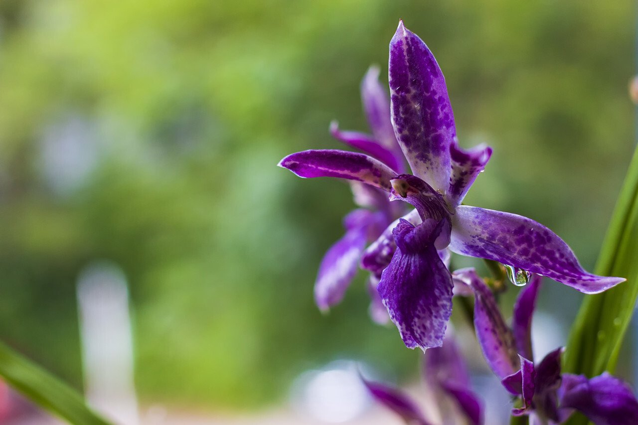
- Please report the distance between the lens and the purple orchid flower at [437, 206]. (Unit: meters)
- Around 0.157 meters
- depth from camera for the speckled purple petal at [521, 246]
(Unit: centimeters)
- Around 15.0 centimeters
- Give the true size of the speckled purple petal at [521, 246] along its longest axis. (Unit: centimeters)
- Around 3.2 centimeters
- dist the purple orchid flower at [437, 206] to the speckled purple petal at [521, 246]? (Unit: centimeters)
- Around 1.7 centimeters
